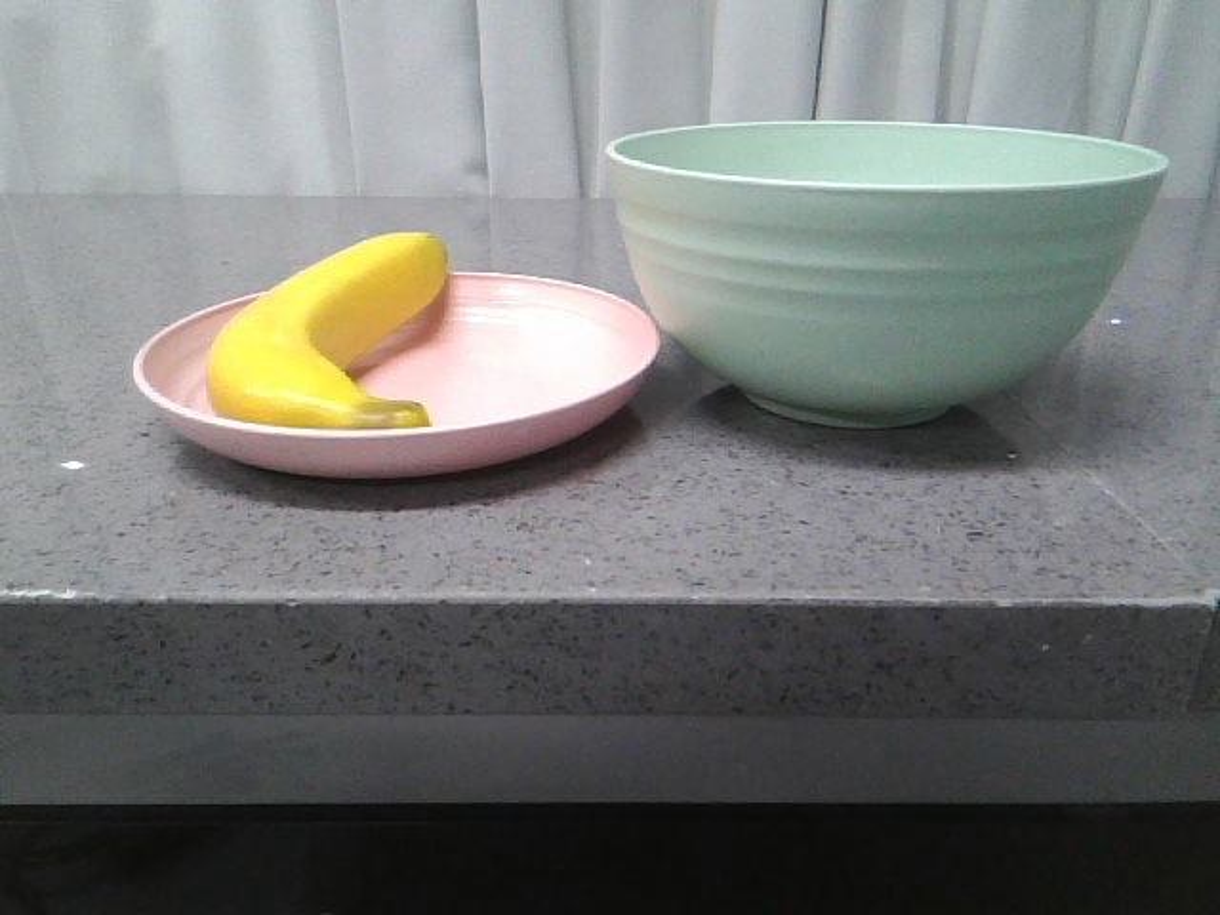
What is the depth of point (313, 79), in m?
0.805
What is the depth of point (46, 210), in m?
0.848
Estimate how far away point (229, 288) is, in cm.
87.7
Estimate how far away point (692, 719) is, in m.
0.290
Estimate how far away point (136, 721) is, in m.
0.290
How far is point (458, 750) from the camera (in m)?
0.293
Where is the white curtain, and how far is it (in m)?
(98, 96), 0.805 m
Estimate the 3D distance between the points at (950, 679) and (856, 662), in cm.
2.7
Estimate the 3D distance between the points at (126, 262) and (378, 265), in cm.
58.3
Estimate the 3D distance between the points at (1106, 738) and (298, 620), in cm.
24.6
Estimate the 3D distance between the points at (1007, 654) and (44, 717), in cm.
28.7
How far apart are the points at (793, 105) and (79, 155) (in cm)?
62.7
